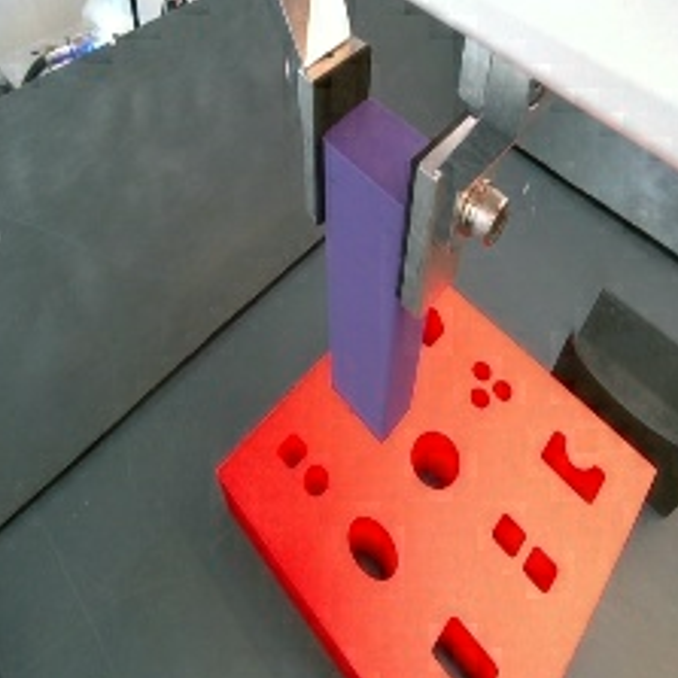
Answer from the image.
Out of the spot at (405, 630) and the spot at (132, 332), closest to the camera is the spot at (405, 630).
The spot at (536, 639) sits 29.0 centimeters from the camera.
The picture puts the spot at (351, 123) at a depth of 14.8 centimeters.
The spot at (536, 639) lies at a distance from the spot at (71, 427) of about 36.5 centimeters.
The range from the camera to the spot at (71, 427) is 39.1 centimeters.
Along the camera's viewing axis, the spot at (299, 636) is 33.7 centimeters out.
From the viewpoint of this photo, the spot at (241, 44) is 44.3 centimeters away.
